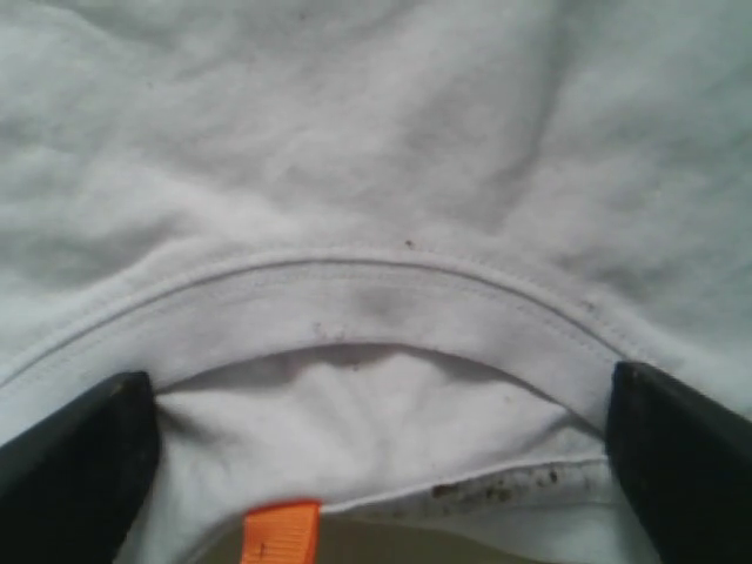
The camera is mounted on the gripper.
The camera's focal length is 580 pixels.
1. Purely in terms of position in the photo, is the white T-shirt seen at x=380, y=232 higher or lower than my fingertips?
higher
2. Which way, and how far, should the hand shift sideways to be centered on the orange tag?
0.7 in left
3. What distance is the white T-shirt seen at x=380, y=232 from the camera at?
about 5.1 in
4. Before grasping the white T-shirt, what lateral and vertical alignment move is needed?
0.0 in left, then 1.2 in up
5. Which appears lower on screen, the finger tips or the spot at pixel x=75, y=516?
the spot at pixel x=75, y=516
